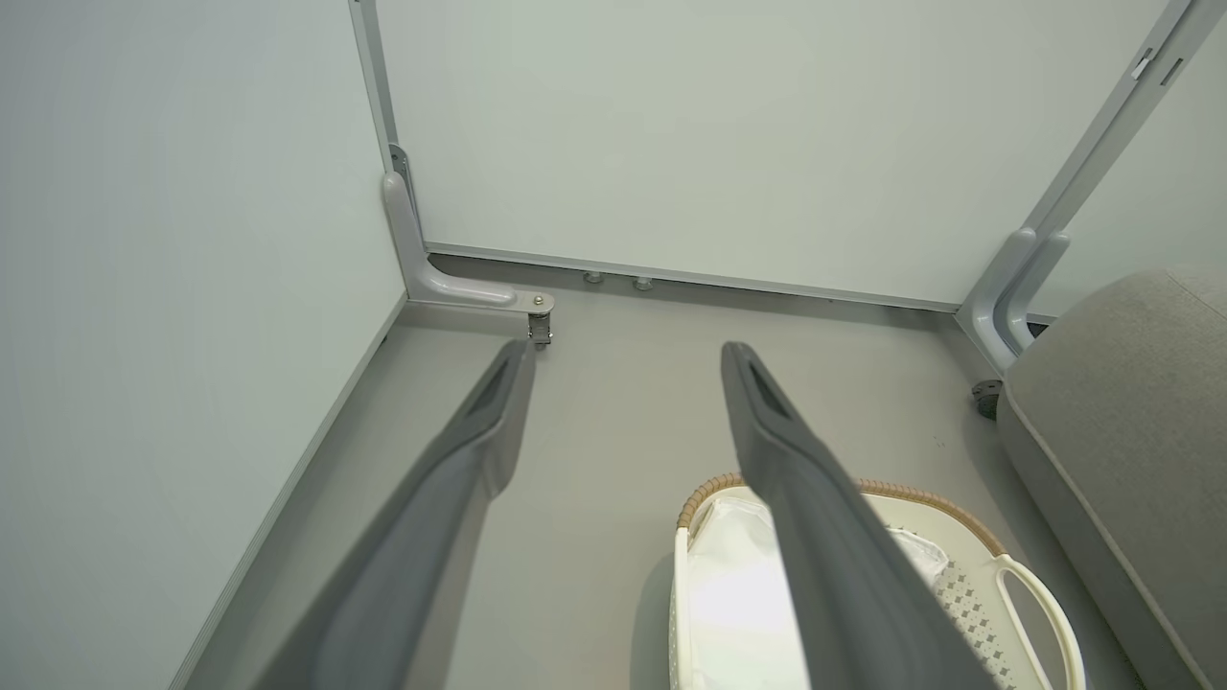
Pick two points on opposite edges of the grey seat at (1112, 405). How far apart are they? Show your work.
Actual size ~ 36.6 cm
Opposite edges: (1112, 285), (1112, 628)
Apparent size = 628 - 285 = 343 px
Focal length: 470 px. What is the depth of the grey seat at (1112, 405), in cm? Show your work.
Depth = focal length * actual size / apparent size = 470 * 36.6 / 343 = 50.2 cm
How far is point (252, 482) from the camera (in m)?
0.390
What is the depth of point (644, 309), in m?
0.818
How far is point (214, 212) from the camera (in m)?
0.319
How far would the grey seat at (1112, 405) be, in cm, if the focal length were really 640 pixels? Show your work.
Depth = focal length * actual size / apparent size = 640 * 36.6 / 343 = 68.3 cm
